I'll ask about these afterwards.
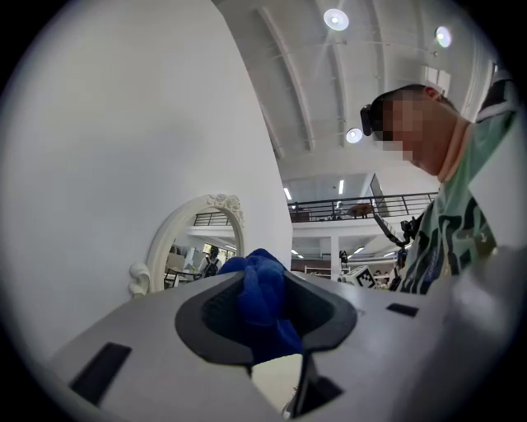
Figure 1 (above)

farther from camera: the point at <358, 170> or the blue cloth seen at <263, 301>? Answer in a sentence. Comparing how far the point at <358, 170> and the blue cloth seen at <263, 301> are from the camera, the farther is the point at <358, 170>.
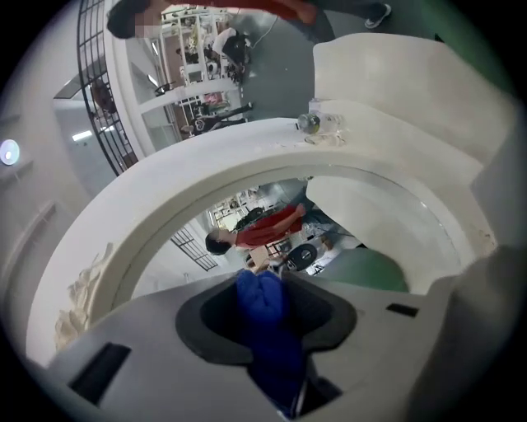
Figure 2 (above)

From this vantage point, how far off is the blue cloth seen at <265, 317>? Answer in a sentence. The z-distance from the camera to the blue cloth seen at <265, 317> is 0.08 meters.
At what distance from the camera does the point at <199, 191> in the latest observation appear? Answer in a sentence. The z-distance from the camera to the point at <199, 191> in the latest observation is 0.21 meters.
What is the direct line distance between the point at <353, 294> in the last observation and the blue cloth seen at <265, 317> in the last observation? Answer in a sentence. In the real scene, the point at <353, 294> in the last observation and the blue cloth seen at <265, 317> in the last observation are separated by 0.06 meters, point to point.
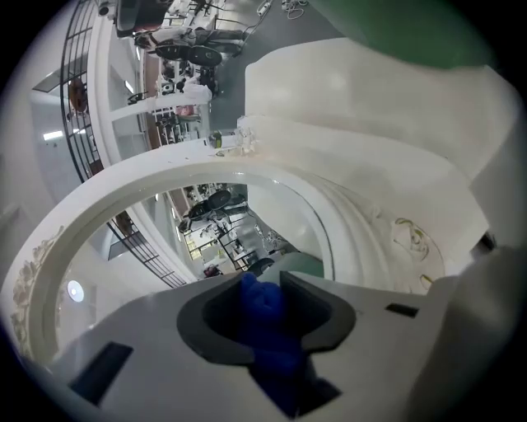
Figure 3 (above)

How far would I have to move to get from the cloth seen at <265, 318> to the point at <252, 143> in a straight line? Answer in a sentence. A string stretched from the cloth seen at <265, 318> to the point at <252, 143> would measure 0.50 meters.
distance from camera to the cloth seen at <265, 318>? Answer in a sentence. The cloth seen at <265, 318> appears at a camera distance of 0.07 meters.
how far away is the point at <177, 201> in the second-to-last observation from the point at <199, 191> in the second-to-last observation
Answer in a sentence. The real-world distance between the point at <199, 191> in the second-to-last observation and the point at <177, 201> in the second-to-last observation is approximately 0.04 meters.
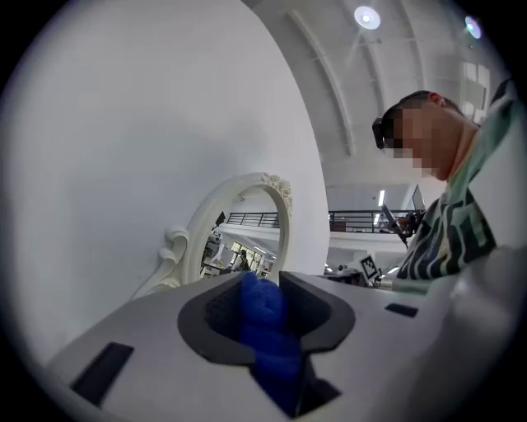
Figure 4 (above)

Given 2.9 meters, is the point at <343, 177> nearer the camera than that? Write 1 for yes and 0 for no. 0
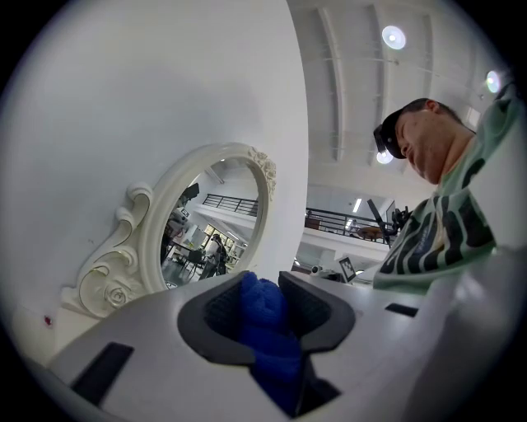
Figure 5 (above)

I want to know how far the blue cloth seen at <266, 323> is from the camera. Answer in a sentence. The depth of the blue cloth seen at <266, 323> is 0.07 meters.
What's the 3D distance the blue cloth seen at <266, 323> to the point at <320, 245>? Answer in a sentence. Going straight from the blue cloth seen at <266, 323> to the point at <320, 245> covers 4.17 meters.
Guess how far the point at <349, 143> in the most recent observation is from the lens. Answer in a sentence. In camera coordinates, the point at <349, 143> in the most recent observation has a depth of 4.50 meters.
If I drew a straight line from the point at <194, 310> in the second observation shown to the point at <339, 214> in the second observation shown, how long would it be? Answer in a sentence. The vector from the point at <194, 310> in the second observation shown to the point at <339, 214> in the second observation shown has a length of 0.76 meters.
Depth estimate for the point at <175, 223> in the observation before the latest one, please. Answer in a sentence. The depth of the point at <175, 223> in the observation before the latest one is 0.27 meters.
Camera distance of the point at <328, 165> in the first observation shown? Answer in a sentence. The distance between the lens and the point at <328, 165> in the first observation shown is 5.51 meters.
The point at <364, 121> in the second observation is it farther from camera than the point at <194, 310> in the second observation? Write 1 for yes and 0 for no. 1
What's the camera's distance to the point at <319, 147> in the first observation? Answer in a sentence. The point at <319, 147> in the first observation appears at a camera distance of 5.56 meters.
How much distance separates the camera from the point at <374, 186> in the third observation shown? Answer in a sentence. The estimated depth of the point at <374, 186> in the third observation shown from the camera is 0.20 meters.
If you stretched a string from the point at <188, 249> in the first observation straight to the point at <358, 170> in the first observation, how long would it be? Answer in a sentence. The segment joining the point at <188, 249> in the first observation and the point at <358, 170> in the first observation has a length of 6.91 meters.
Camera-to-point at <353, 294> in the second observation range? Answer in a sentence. The point at <353, 294> in the second observation lies at roughly 0.06 meters from the camera.
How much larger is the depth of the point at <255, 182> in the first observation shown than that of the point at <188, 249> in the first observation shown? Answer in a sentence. The point at <255, 182> in the first observation shown is more remote from the camera than the point at <188, 249> in the first observation shown by 0.52 meters.
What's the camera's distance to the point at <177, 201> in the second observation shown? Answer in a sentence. By my estimate, the point at <177, 201> in the second observation shown is 0.19 meters from the camera.
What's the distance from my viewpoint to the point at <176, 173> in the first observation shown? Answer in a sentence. The point at <176, 173> in the first observation shown appears at a camera distance of 0.39 meters.
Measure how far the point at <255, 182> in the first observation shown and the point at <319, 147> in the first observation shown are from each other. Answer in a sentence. The point at <255, 182> in the first observation shown and the point at <319, 147> in the first observation shown are 6.15 meters apart.
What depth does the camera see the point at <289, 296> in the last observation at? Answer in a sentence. From the lens, the point at <289, 296> in the last observation is about 0.09 meters away.
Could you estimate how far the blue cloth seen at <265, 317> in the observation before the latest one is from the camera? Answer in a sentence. The blue cloth seen at <265, 317> in the observation before the latest one appears at a camera distance of 0.07 meters.
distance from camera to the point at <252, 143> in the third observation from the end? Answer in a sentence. The camera sees the point at <252, 143> in the third observation from the end at a depth of 0.45 meters.
